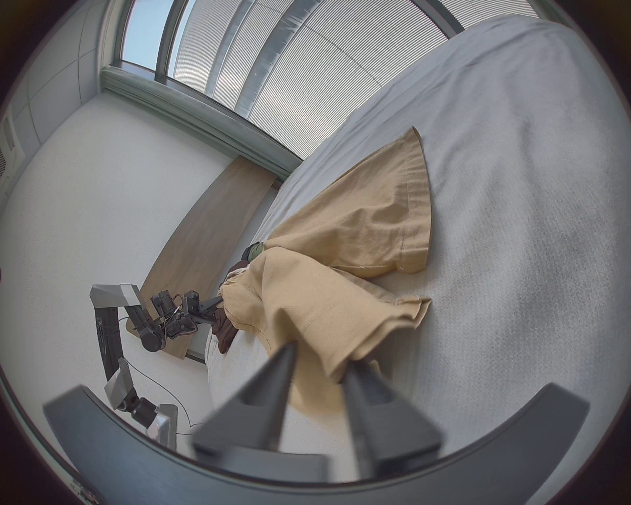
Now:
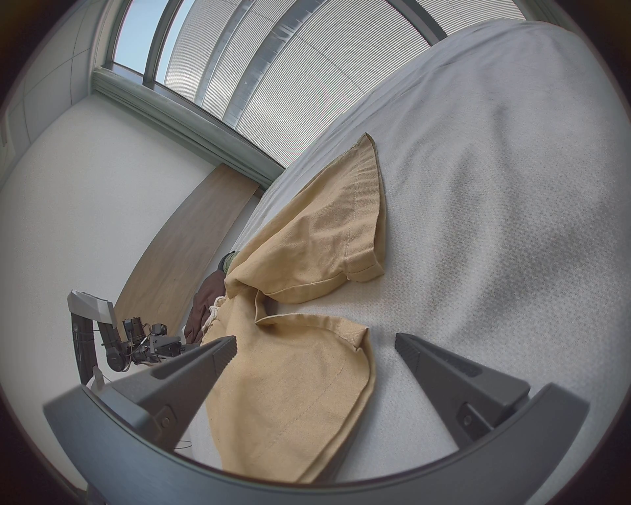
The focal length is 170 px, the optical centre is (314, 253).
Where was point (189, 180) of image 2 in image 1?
[206, 173]
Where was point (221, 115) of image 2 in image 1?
[232, 107]
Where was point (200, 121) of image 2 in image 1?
[216, 114]
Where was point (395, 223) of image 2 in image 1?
[440, 219]
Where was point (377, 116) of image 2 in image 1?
[405, 112]
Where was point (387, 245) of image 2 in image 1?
[432, 239]
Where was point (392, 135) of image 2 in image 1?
[426, 136]
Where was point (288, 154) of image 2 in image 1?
[304, 145]
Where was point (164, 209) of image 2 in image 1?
[184, 202]
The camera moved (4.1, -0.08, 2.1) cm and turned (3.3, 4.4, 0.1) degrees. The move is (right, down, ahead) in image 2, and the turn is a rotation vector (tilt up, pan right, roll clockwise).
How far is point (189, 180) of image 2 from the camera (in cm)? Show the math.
Same point in image 1: (206, 173)
Lens distortion: too large to triangulate
Depth by eye ≈ 106.1 cm
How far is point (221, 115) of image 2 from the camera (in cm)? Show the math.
Same point in image 1: (232, 107)
Lens distortion: too large to triangulate
Depth by eye ≈ 102.1 cm
